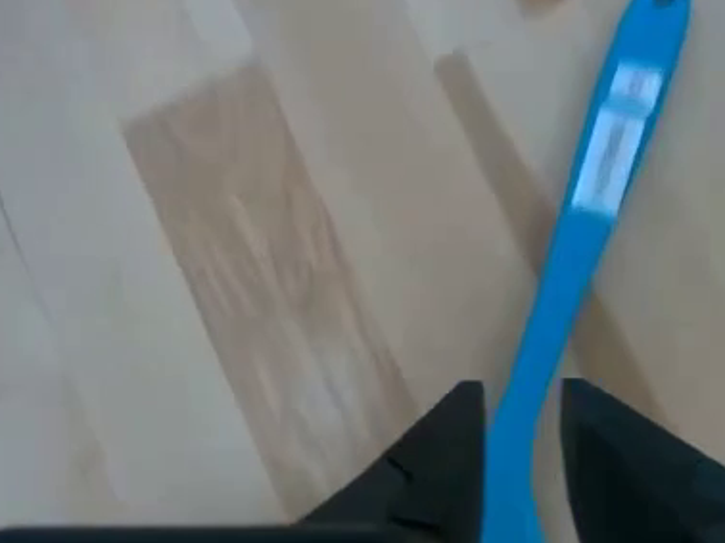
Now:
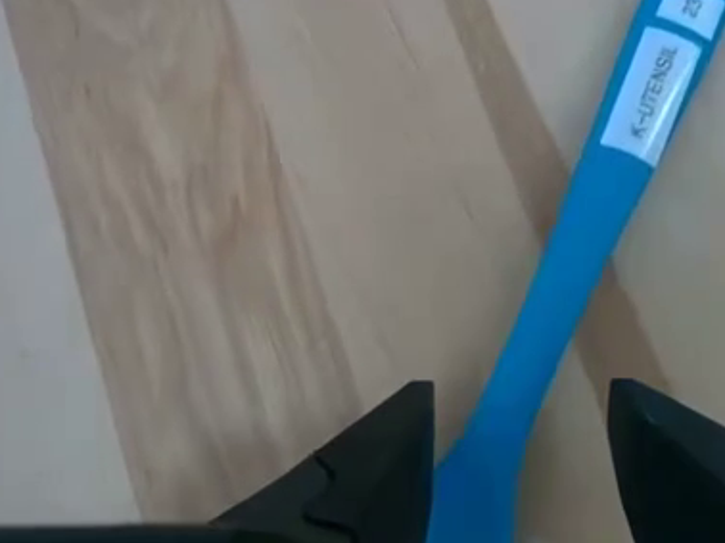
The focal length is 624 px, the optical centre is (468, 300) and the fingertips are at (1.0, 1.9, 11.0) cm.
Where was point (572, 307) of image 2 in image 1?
[561, 330]
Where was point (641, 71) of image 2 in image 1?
[598, 146]
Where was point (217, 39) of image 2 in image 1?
[282, 152]
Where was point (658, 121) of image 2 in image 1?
[615, 182]
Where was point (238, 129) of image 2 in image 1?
[306, 216]
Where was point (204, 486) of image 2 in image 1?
[316, 472]
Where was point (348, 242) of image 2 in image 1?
[394, 291]
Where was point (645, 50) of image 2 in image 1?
[600, 129]
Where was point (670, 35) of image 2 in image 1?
[618, 115]
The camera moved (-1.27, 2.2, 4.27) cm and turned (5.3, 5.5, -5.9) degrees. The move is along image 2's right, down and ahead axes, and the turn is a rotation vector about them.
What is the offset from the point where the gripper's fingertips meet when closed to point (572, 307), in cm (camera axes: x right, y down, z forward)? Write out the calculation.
In image 1: (561, 330)
Lens distortion: small
Without the rotation = (561, 330) rotated by (-5.3, -5.5, 5.9) degrees = (495, 394)
Disparity in y = 394 - 307 = 87 px
Pixels from centre = 394 - 300 = 94 px
Depth = (focal length * move down - pixels from centre * move ahead) / disparity = (624 * 2.2 - 94 * 4.27) / 87 = (1372.8 - 401.38) / 87 = 971.42 / 87 = 11.2 cm
Right of the camera = (x - centre x) * depth / focal length = (572 - 468) * 11.2 / 624 = 1.9 cm
Down from the camera = (y - centre y) * depth / focal length = (307 - 300) * 11.2 / 624 = 0.1 cm
Offset = (right, down, depth) - fingertips = (1.9, 0.1, 11.2) - (1.0, 1.9, 11.0) = (0.9, -1.8, 0.2) cm
If I closed now, would that point be between the fingertips? maybe
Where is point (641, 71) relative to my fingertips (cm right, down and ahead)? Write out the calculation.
In image 1: (598, 146)
Lens distortion: small
Without the rotation = (598, 146) rotated by (-5.3, -5.5, 5.9) degrees = (547, 219)
Disparity in y = 219 - 71 = 148 px
Pixels from centre = 219 - 300 = -81 px
Depth = (focal length * move down - pixels from centre * move ahead) / disparity = (624 * 2.2 - (-81) * 4.27) / 148 = (1372.8 - (-345.87)) / 148 = 1718.67 / 148 = 11.6 cm
Right of the camera = (x - centre x) * depth / focal length = (641 - 468) * 11.6 / 624 = 3.2 cm
Down from the camera = (y - centre y) * depth / focal length = (71 - 300) * 11.6 / 624 = -4.3 cm
Offset = (right, down, depth) - fingertips = (3.2, -4.3, 11.6) - (1.0, 1.9, 11.0) = (2.2, -6.2, 0.6) cm
If I closed now, would that point be between the fingertips? no
